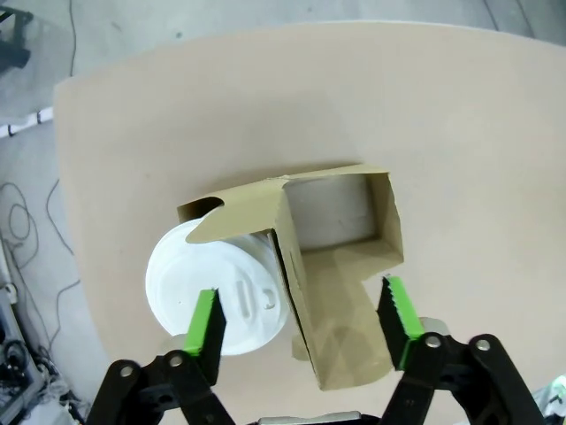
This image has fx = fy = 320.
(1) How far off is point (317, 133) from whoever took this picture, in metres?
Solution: Roughly 0.335 m from the viewpoint.
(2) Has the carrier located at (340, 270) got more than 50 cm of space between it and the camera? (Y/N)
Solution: N
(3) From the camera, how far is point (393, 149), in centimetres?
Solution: That's 33.7 cm.
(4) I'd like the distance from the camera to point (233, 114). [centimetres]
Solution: I'd estimate 33.2 cm.
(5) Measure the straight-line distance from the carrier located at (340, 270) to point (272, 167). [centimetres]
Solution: approx 12.9 cm
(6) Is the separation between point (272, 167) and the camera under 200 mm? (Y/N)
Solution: N
